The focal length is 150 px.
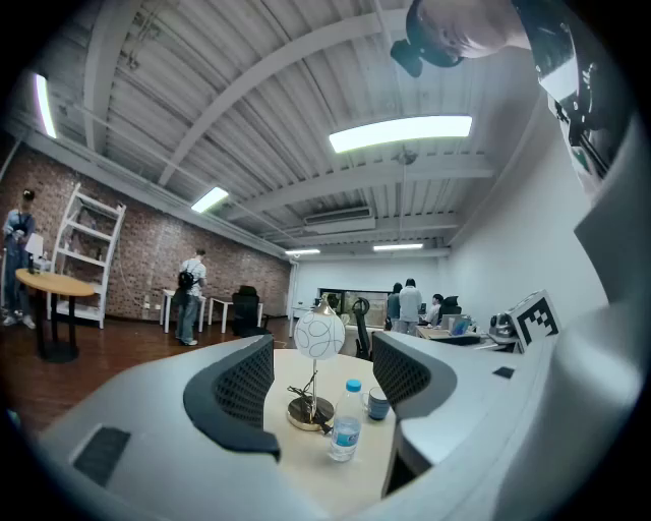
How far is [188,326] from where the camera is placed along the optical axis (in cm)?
203.8

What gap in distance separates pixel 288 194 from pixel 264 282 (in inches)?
154.15

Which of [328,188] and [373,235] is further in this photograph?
[373,235]

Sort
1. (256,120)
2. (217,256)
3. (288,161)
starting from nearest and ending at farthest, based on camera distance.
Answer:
(256,120), (288,161), (217,256)

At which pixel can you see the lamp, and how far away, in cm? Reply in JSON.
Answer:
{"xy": [317, 337], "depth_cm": 33.9}

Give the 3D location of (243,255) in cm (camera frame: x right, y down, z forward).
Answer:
(-263.5, -7.7, 474.6)

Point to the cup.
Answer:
(376, 406)

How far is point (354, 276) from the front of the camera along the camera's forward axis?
5818 millimetres

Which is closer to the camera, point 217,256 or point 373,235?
point 217,256

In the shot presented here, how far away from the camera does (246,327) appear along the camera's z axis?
2384 mm

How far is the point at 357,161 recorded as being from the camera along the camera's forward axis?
82.23 inches

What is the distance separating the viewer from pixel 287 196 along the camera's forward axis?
2723 mm

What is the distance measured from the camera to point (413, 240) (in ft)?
16.11

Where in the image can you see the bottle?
(346, 435)

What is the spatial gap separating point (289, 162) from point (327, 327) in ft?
8.44

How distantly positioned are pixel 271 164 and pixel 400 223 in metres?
2.85

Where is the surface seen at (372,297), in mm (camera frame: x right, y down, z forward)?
(1891, 1518, 5668)

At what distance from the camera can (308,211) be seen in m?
3.68

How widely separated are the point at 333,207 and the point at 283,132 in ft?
6.53

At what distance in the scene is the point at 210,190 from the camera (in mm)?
1942
